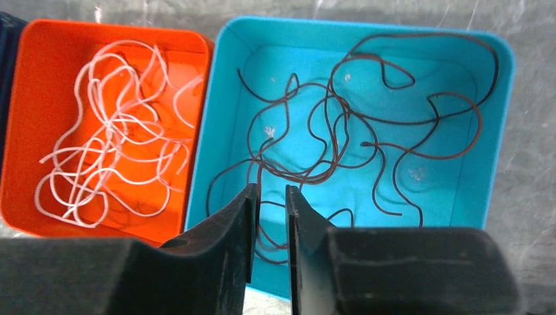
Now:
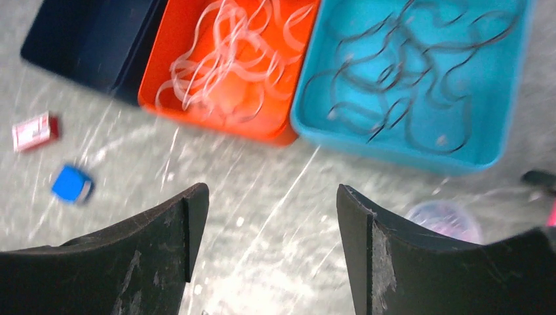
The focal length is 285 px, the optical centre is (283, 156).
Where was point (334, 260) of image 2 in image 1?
out of view
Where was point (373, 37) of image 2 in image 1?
[299, 101]
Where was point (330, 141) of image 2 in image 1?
hidden
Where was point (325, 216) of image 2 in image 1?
out of view
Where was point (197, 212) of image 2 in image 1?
on the gripper
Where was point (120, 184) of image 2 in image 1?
hidden
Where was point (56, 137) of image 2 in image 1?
out of view
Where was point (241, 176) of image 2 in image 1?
hidden
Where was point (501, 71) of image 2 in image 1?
[472, 166]
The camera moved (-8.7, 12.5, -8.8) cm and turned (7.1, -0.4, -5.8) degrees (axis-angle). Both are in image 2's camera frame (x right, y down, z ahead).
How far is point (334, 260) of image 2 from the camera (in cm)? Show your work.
Same point in image 1: out of view, so can't triangulate
Depth ≈ 30.2 cm
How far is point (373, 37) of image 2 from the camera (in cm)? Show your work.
Same point in image 1: (299, 101)
Lens distortion: small
Corrected for the turn = (299, 101) rotated by (-7.1, 0.4, 5.8) degrees = (304, 139)
Parallax in y = 139 − 37 = 102 px
Pixels from centre = 139 − 156 = -17 px
Depth = (focal length × move down − pixels from centre × move ahead) ÷ parallax = (285 × 12.5 − (-17) × (-8.8)) ÷ 102 = (3562.5 − 149.6) ÷ 102 = 3412.9 ÷ 102 = 33.5 cm
